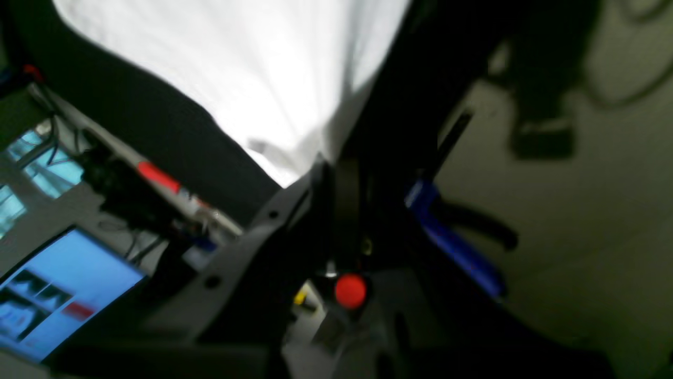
Find the lit screen. Give the pixel, then the depth in cm.
(57, 283), 74.8 centimetres
Which sits closer to the camera, the spot at pixel (195, 229) or the spot at pixel (113, 295), in this frame?
The spot at pixel (195, 229).
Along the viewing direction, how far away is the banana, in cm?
This image doesn't seem to have a banana in it.
